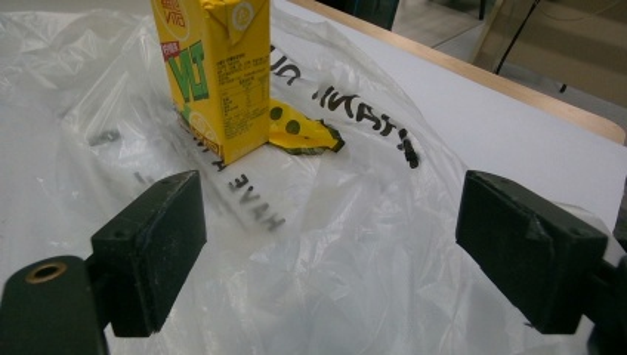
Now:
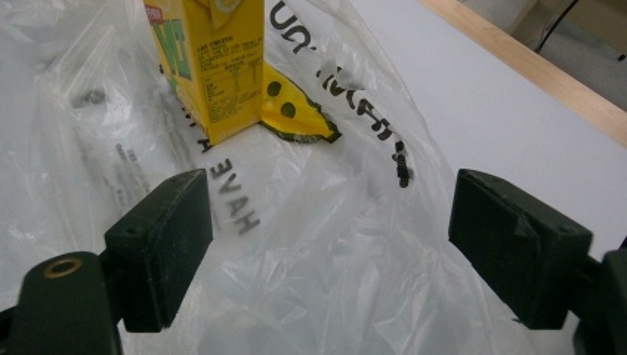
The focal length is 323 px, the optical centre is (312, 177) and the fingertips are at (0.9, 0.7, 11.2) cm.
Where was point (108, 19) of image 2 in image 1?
[123, 67]
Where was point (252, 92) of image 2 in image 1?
[261, 109]
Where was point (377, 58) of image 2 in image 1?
[367, 66]
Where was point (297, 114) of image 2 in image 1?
[302, 129]
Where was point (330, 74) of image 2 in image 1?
[325, 92]
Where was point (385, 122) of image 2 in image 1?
[385, 117]
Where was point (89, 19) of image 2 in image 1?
[105, 69]
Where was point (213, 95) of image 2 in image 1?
[229, 109]
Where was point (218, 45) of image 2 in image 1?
[233, 60]
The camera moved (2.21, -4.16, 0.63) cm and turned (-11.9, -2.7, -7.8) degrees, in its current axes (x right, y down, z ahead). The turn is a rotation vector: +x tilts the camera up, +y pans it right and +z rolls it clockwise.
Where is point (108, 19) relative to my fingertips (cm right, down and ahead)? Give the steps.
In image 1: (123, 67)
Lens distortion: small
Corrected for the turn = (123, 67) rotated by (11.9, 2.7, 7.8) degrees = (146, -37)
Parallax in y = -37 - 19 = -56 px
Pixels from centre = -37 - 177 = -214 px
Depth = (focal length * move down - pixels from centre * move ahead) / parallax = (323 * (-4.16) - (-214) * 0.63) / (-56) = (-1343.68 - (-134.82)) / (-56) = -1208.86 / (-56) = 21.6 cm
Right of the camera ≈ -13.8 cm
Down from the camera ≈ -10.7 cm
Offset = (right, down, depth) - fingertips = (-13.8, -10.7, 21.6) - (0.9, 0.7, 11.2) = (-14.7, -11.4, 10.4) cm
If I closed now, would that point be between the fingertips? no
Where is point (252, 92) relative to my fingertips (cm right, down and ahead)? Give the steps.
In image 1: (261, 109)
Lens distortion: small
Corrected for the turn = (261, 109) rotated by (11.9, 2.7, 7.8) degrees = (289, 30)
Parallax in y = 30 - 92 = -62 px
Pixels from centre = 30 - 177 = -147 px
Depth = (focal length * move down - pixels from centre * move ahead) / parallax = (323 * (-4.16) - (-147) * 0.63) / (-62) = (-1343.68 - (-92.61)) / (-62) = -1251.07 / (-62) = 20.2 cm
Right of the camera = (x - centre x) * depth / focal length = (252 - 312) * 20.2 / 323 = -3.8 cm
Down from the camera = (y - centre y) * depth / focal length = (92 - 177) * 20.2 / 323 = -5.3 cm
Offset = (right, down, depth) - fingertips = (-3.8, -5.3, 20.2) - (0.9, 0.7, 11.2) = (-4.7, -6.0, 9.0) cm
If I closed now, would that point be between the fingertips? no
